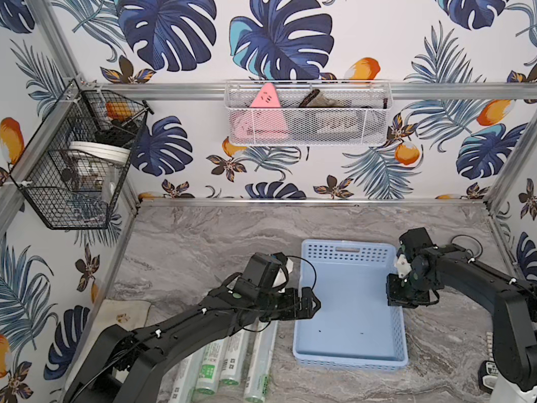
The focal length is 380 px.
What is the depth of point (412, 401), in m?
0.851
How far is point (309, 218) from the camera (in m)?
1.197
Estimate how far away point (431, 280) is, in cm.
73.4
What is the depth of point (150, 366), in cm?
44.9
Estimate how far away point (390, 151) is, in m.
1.122
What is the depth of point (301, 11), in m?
0.831
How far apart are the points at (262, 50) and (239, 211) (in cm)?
49.3
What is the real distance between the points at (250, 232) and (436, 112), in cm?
62.1
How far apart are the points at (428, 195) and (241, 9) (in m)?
0.807
